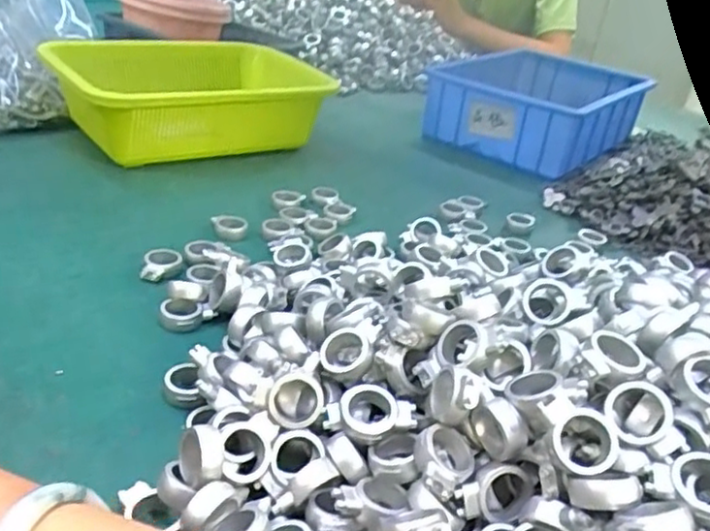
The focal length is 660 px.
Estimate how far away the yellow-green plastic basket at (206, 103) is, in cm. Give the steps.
Edges: (59, 88), (338, 88)
True size ≈ 29.7 cm
Size in the image = 338 − 59 = 279 px
Depth = focal length × true size / size in the image = 660 × 29.7 / 279 = 70.3 cm
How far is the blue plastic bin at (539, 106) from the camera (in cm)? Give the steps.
Edges: (427, 77), (634, 127)
True size ≈ 28.0 cm
Size in the image = √((634 − 427)² + (127 − 77)²) = 213 px
Depth = focal length × true size / size in the image = 660 × 28.0 / 213 = 86.8 cm
